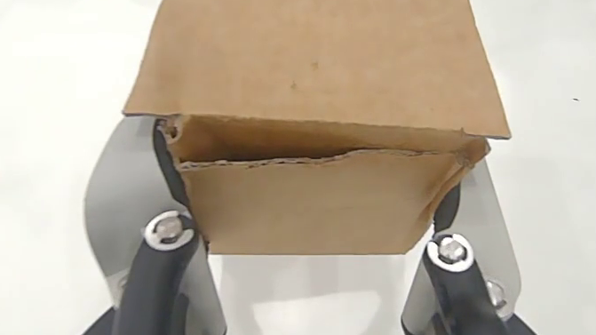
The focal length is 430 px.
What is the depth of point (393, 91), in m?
0.092
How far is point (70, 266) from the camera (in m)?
0.211
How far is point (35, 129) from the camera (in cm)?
24.5
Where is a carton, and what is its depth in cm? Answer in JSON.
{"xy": [314, 71], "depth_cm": 9.4}
